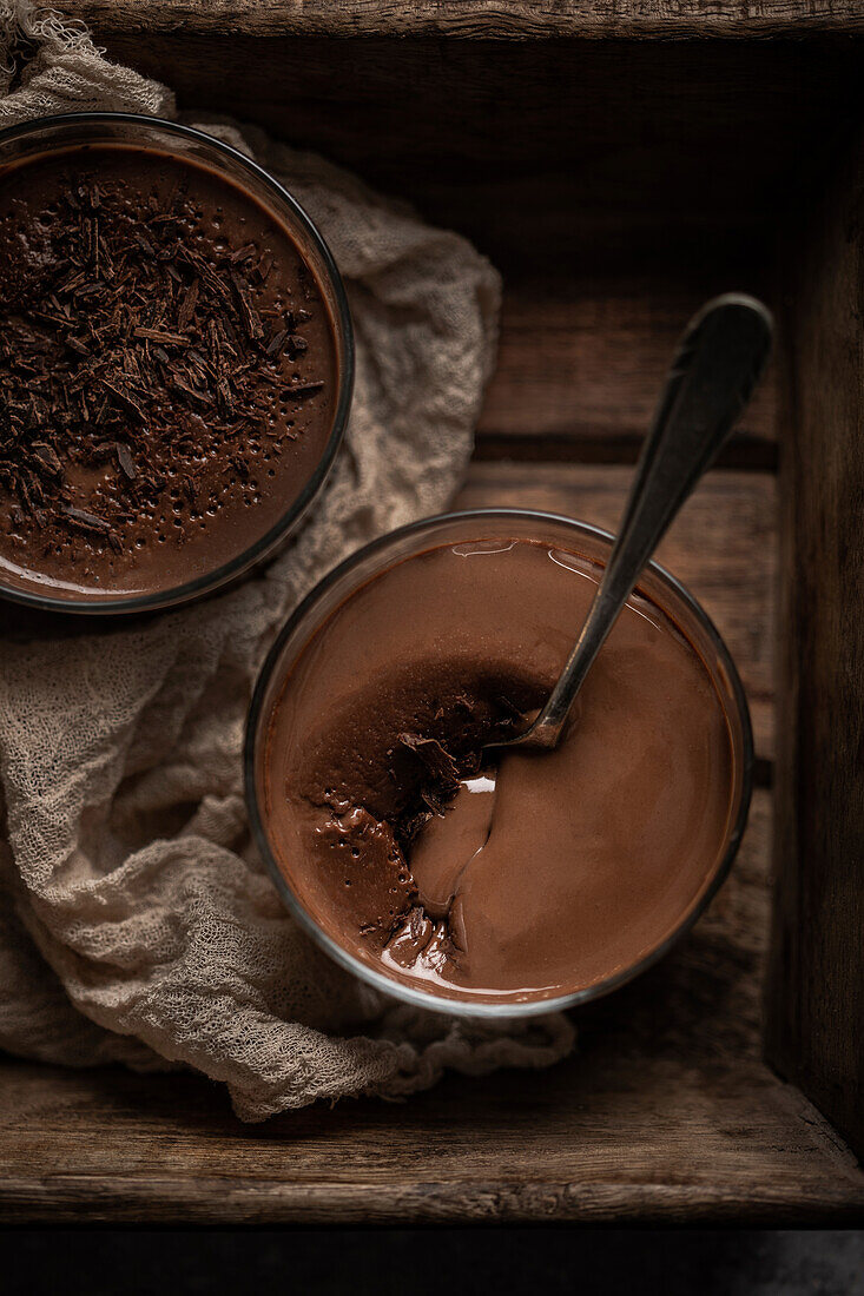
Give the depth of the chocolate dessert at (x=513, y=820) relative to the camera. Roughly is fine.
0.32 m.
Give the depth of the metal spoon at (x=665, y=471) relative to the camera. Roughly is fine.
0.27 m.
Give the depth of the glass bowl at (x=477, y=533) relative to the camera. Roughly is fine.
0.33 m.
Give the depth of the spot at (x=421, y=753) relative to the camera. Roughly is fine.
0.32 m.
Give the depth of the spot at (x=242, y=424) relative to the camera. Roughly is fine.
0.33 m.
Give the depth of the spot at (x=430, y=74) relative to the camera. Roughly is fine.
0.33 m.
